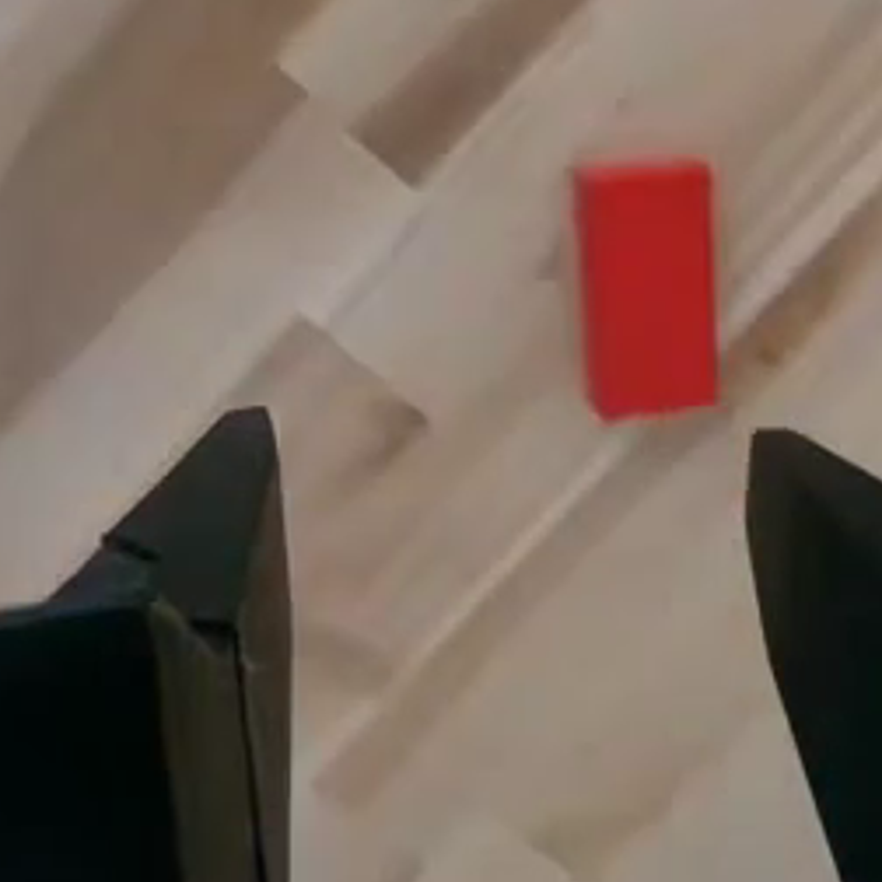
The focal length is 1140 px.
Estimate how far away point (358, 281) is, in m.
0.275
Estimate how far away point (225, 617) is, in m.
0.063
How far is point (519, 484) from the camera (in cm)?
29.6
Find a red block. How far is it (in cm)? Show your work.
Location: (645, 281)
Endpoints: (639, 164), (660, 415)
Size in pixels = sqrt((660 - 639)**2 + (415 - 164)**2) = 252 px
True size ~ 6.5 cm
Distance = focal length * true size / size in pixels = 1140 * 6.5 / 252 = 29.4 cm
